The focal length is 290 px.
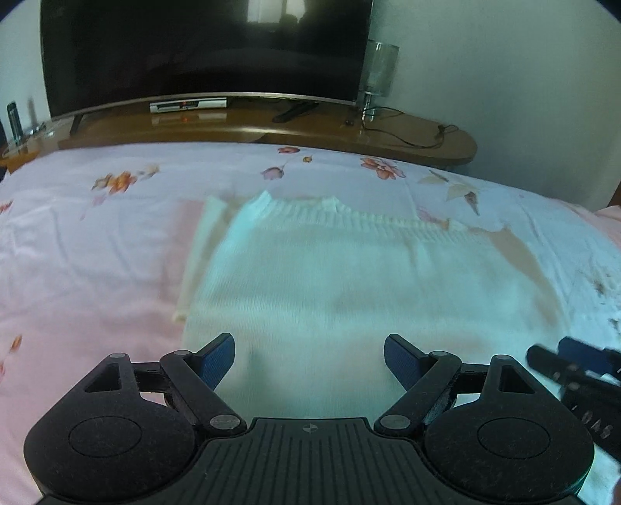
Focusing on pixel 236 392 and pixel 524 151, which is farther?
pixel 524 151

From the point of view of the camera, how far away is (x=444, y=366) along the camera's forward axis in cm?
8.8

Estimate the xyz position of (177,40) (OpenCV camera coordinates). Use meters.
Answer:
(-0.401, -0.688, 0.600)

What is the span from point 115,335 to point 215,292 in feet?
0.307

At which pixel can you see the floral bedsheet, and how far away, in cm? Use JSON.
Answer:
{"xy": [97, 233], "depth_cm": 26.2}

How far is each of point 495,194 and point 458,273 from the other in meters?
0.284

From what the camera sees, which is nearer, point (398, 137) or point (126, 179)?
point (126, 179)

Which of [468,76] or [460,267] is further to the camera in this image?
[468,76]

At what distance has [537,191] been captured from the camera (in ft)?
3.747

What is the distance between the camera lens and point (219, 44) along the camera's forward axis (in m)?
0.627

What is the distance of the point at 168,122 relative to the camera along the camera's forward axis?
0.764 meters

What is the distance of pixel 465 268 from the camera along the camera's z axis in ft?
0.926

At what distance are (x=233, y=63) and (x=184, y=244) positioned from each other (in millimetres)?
719

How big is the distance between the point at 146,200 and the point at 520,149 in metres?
1.459

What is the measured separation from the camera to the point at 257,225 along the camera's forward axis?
283 mm

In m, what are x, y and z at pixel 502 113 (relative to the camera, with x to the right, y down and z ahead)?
(0.827, -0.670, 0.912)

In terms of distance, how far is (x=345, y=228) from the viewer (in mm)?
302

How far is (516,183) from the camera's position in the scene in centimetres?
113.3
